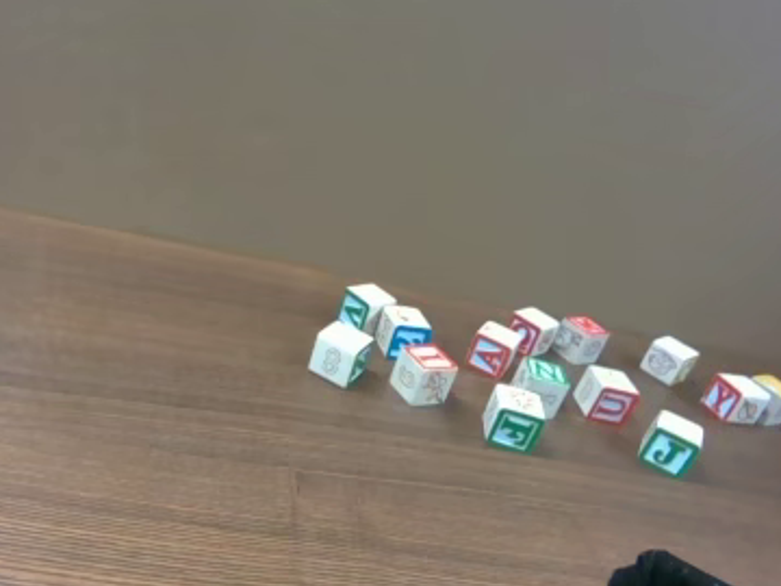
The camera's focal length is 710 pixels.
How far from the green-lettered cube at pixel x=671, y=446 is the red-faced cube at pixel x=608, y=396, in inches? ~2.2 in
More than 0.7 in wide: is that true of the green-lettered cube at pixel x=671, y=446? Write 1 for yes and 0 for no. 1
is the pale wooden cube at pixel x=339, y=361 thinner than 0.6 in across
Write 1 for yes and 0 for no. 0
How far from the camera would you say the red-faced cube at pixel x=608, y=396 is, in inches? ~20.1 in
